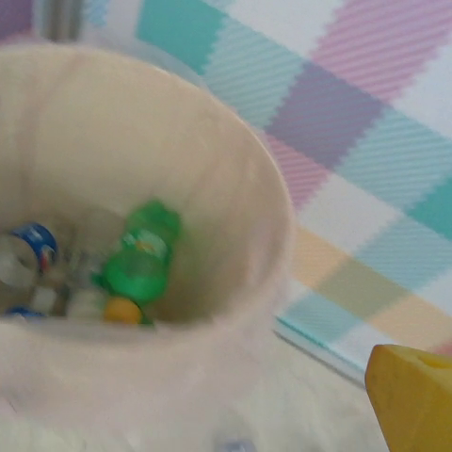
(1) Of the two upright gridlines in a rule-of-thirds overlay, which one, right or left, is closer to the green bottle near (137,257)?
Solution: left
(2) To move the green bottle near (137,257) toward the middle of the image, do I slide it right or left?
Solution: right
